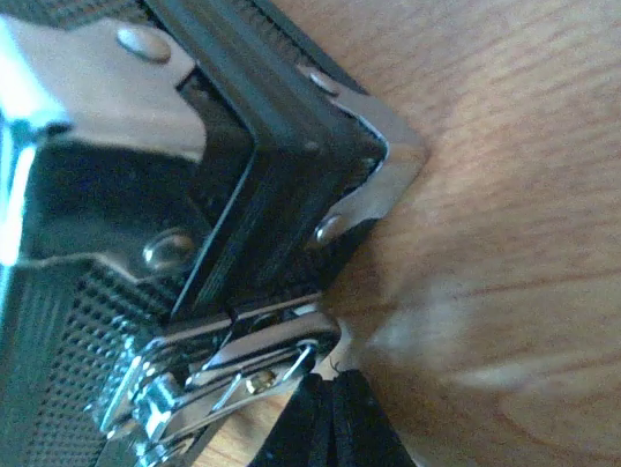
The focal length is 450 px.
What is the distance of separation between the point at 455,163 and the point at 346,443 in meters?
0.05

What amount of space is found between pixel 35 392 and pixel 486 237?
0.239ft

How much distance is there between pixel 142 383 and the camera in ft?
0.23

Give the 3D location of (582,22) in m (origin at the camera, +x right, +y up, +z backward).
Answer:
(0.039, 0.030, -0.062)

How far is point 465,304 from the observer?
0.255ft

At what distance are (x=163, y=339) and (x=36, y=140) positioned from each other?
0.04 m

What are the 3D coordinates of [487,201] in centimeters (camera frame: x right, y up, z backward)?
(2.9, 0.5, -7.4)

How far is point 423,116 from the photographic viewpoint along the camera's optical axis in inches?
3.17

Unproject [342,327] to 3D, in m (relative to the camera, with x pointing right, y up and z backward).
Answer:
(0.007, -0.020, -0.098)

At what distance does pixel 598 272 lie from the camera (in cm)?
6.3

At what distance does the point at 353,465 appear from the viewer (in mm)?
62

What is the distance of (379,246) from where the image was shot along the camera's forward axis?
3.52 inches

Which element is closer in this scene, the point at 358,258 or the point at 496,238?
the point at 496,238

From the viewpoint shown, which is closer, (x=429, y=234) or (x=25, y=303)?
(x=25, y=303)

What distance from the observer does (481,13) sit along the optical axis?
0.07 m

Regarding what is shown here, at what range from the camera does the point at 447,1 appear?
75mm

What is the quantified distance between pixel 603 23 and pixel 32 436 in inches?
4.20

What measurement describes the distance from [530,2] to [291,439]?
73mm

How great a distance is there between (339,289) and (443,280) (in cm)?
2.5

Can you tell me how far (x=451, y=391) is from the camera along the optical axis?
0.266ft

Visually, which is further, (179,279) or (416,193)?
(416,193)
